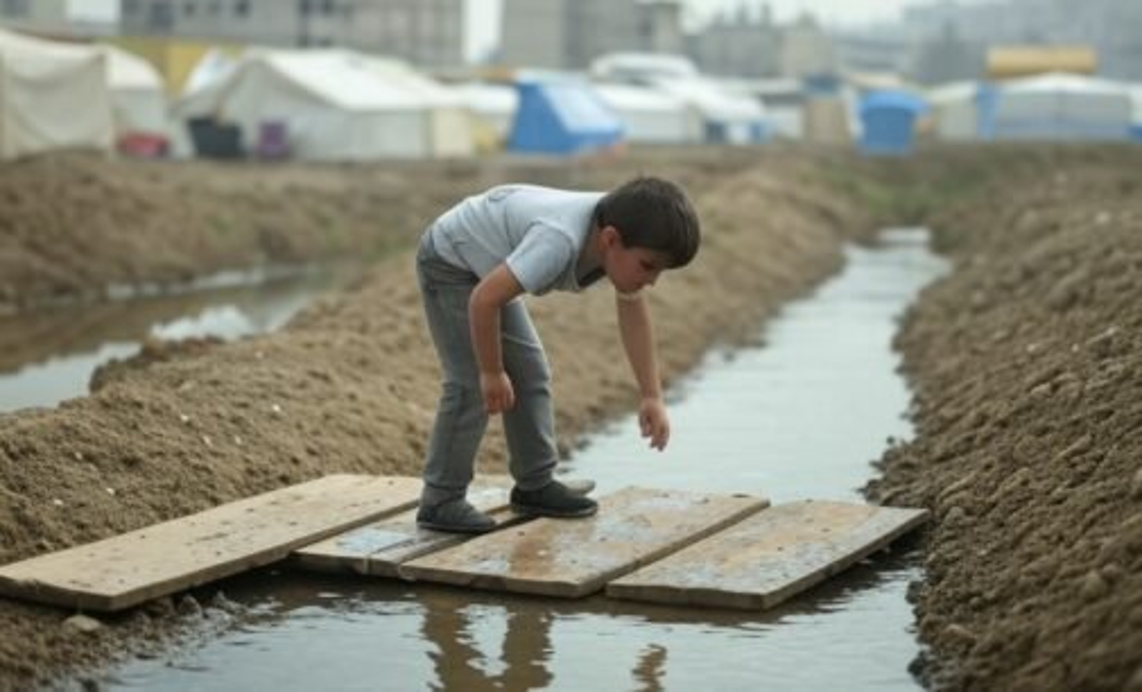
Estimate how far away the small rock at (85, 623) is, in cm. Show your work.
Edge pixels: (65, 618), (102, 629)
Actual size ≈ 13.4 cm
Size in pixels = sqrt((102 - 65)^2 + (629 - 618)^2) = 39 px
Focal length ≈ 2070 px
Depth = focal length * actual size / size in pixels = 2070 * 13.4 / 39 = 711.2 cm
